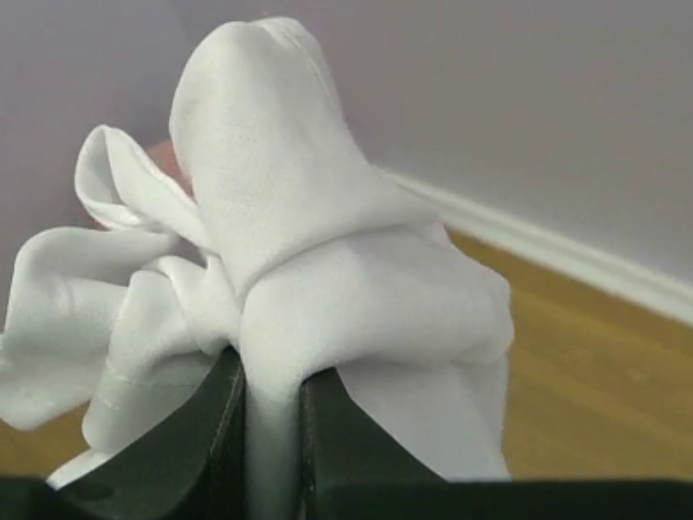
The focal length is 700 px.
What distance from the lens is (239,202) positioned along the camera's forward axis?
0.13 m

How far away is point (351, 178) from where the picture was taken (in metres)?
0.13

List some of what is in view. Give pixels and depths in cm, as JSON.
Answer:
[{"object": "white t-shirt", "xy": [301, 259], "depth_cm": 12.3}]

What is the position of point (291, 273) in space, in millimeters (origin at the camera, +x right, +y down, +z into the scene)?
(-10, 2, 123)

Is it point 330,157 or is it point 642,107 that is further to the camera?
point 642,107

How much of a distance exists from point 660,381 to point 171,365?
539 mm

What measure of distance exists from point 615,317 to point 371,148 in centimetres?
30.4

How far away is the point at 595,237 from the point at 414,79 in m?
0.22

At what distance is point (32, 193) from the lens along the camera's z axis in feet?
2.50

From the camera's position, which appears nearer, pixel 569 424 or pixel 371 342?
pixel 371 342

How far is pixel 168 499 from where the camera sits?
0.222 ft

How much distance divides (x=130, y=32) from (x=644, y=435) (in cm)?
66.4

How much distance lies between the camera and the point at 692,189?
0.53 meters

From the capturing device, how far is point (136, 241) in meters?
0.15

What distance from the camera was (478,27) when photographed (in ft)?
1.75

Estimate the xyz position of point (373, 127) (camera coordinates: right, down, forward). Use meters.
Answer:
(0.027, -0.138, 0.732)

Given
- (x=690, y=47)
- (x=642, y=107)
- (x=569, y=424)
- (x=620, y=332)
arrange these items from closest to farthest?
(x=690, y=47), (x=642, y=107), (x=569, y=424), (x=620, y=332)

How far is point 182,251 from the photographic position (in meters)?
0.14
